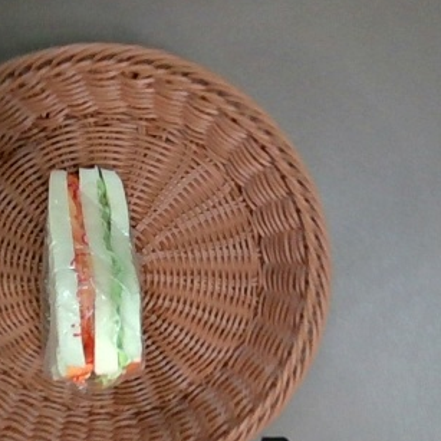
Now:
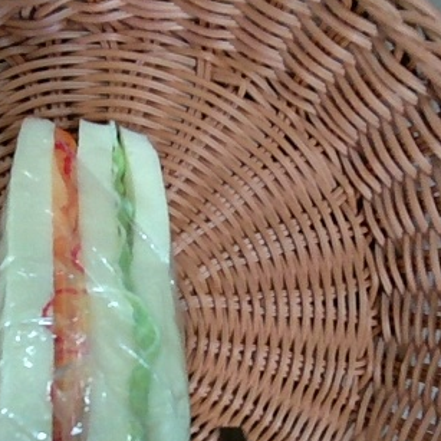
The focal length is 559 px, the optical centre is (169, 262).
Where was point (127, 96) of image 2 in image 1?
[102, 150]
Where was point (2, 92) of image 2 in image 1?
[37, 157]
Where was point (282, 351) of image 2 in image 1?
[208, 277]
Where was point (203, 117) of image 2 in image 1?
[145, 155]
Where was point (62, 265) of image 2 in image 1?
[77, 243]
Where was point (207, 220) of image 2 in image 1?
[155, 210]
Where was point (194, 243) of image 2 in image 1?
[150, 223]
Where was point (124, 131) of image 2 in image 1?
[103, 170]
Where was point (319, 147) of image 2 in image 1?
[211, 161]
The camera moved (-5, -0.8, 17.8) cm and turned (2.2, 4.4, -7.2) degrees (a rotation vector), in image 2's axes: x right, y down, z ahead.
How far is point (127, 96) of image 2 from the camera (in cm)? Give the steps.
In image 1: (102, 150)
Lens distortion: small
Corrected for the turn = (102, 150) rotated by (-2.2, -4.4, 7.2) degrees = (72, 161)
Parallax in y = 161 − 96 = 65 px
Pixels from centre = 161 − 262 = -101 px
Depth = (focal length × move down − pixels from centre × move ahead) / parallax = (559 × (-0.8) − (-101) × 17.8) / 65 = (-447.2 − (-1797.8)) / 65 = 1350.6 / 65 = 20.8 cm
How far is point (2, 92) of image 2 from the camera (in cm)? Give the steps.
In image 1: (37, 157)
Lens distortion: small
Corrected for the turn = (37, 157) rotated by (-2.2, -4.4, 7.2) degrees = (5, 159)
Parallax in y = 159 − 92 = 67 px
Pixels from centre = 159 − 262 = -103 px
Depth = (focal length × move down − pixels from centre × move ahead) / parallax = (559 × (-0.8) − (-103) × 17.8) / 67 = (-447.2 − (-1833.4)) / 67 = 1386.2 / 67 = 20.7 cm
